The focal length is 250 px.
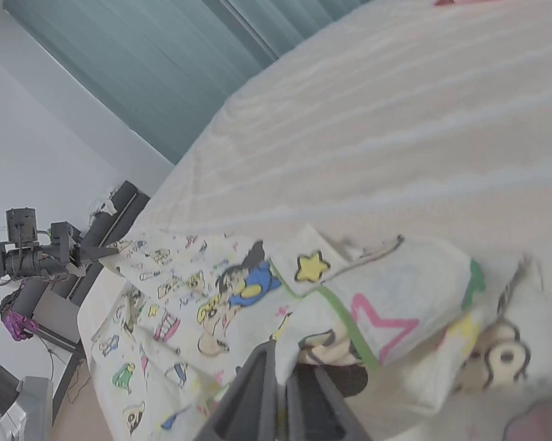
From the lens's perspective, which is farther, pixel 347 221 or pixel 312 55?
pixel 312 55

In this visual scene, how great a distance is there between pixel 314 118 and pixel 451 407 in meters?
0.38

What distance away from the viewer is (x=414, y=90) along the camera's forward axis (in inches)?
9.59

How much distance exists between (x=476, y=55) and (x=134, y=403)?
1.717ft

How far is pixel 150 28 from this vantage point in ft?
4.46

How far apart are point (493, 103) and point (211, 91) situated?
1.87 m

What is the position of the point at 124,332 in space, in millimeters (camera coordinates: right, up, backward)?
(-190, -143, -277)

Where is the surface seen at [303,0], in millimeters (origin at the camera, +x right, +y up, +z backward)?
(145, 1148, -1058)

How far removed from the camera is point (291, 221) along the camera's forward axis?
0.25 m

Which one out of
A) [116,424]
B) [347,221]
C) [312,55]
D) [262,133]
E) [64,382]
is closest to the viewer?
[347,221]

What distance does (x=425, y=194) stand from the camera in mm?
161

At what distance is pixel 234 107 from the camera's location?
1.03 metres

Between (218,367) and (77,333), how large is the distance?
2504 millimetres

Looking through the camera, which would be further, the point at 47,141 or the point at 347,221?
the point at 47,141

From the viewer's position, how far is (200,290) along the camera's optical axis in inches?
10.05

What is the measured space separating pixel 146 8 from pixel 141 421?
2.04 m

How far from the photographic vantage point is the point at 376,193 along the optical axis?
0.20m

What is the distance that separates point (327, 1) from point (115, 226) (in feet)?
7.55

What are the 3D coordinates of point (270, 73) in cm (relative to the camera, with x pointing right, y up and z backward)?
(-2.3, 64.6, -102.0)

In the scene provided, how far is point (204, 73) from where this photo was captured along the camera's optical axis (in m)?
1.58

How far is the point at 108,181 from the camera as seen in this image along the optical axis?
2.11 m

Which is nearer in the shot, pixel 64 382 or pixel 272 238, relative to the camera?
pixel 272 238

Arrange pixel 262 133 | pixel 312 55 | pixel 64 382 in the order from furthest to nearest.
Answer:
1. pixel 64 382
2. pixel 312 55
3. pixel 262 133
